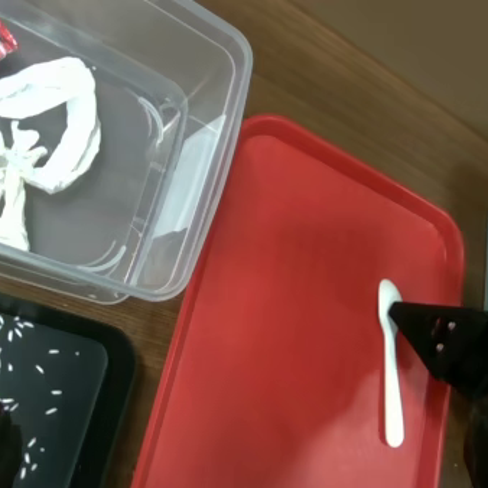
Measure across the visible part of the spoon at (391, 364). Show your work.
Actual size ≈ 15.8 cm
Endpoints: (389, 280), (393, 446)
Size in pixels = √((393 - 389)² + (446 - 280)²) = 166 px
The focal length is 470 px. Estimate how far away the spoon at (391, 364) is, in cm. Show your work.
Depth = focal length · actual size / size in pixels = 470 · 15.8 / 166 = 44.7 cm
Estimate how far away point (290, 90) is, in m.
0.445
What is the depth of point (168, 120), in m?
0.375
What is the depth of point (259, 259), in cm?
40.2
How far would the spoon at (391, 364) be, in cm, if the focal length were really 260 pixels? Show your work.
Depth = focal length · actual size / size in pixels = 260 · 15.8 / 166 = 24.7 cm
